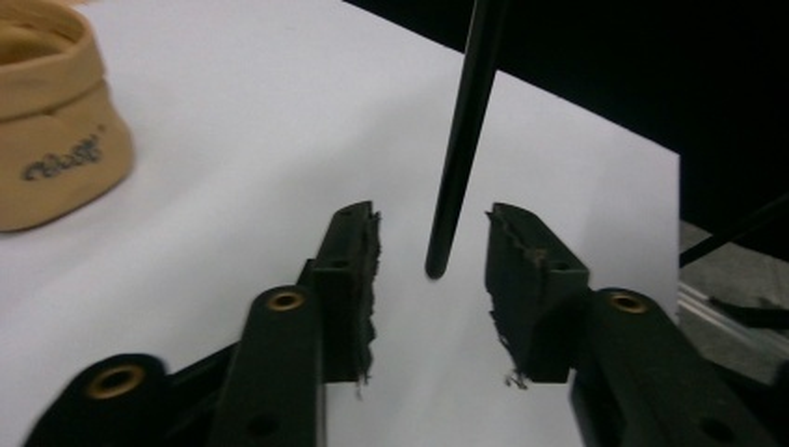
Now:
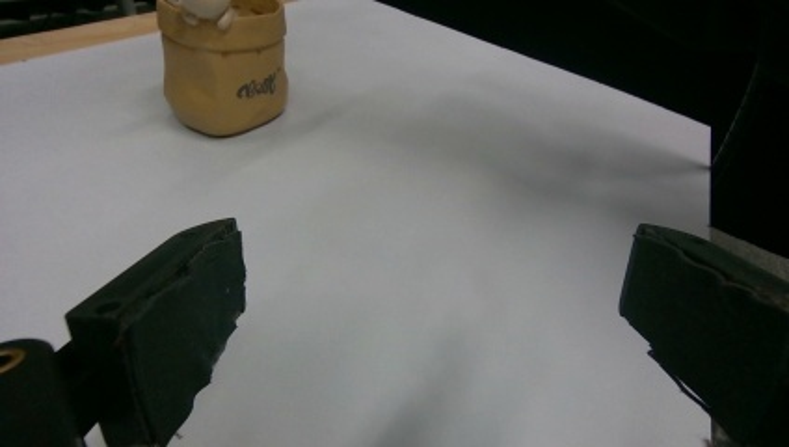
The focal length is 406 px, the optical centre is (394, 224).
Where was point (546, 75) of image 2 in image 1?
[493, 86]
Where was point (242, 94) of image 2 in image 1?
[34, 175]
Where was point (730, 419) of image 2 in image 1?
on the gripper
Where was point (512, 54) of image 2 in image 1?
[455, 56]
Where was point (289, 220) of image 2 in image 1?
hidden
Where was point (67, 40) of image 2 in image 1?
out of view
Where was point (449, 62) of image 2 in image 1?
[376, 72]
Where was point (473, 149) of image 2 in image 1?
[394, 216]
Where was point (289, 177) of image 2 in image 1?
[118, 298]
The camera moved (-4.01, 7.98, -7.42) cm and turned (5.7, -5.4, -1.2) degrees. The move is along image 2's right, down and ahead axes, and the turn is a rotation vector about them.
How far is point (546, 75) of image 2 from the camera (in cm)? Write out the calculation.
In image 1: (493, 86)
Lens distortion: small
With the camera's turn undone = (493, 86) rotated by (-5.7, 5.4, 1.2) degrees = (534, 129)
Shift in y = 129 - 75 = 54 px
Pixels from centre = 129 - 224 = -95 px
Depth = (focal length * move down - pixels from centre * move ahead) / shift = (406 * 7.98 - (-95) * (-7.42)) / 54 = (3239.88 - 704.9) / 54 = 2534.98 / 54 = 46.9 cm
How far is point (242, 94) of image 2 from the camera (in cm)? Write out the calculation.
In image 1: (34, 175)
Lens distortion: small
With the camera's turn undone = (34, 175) rotated by (-5.7, 5.4, 1.2) degrees = (100, 211)
Shift in x = 100 - 242 = -142 px
Pixels from centre = 100 - 394 = -294 px
Depth = (focal length * move right - pixels from centre * move ahead) / shift = (406 * (-4.01) - (-294) * (-7.42)) / (-142) = (-1628.06 - 2181.48) / (-142) = -3809.54 / (-142) = 26.8 cm
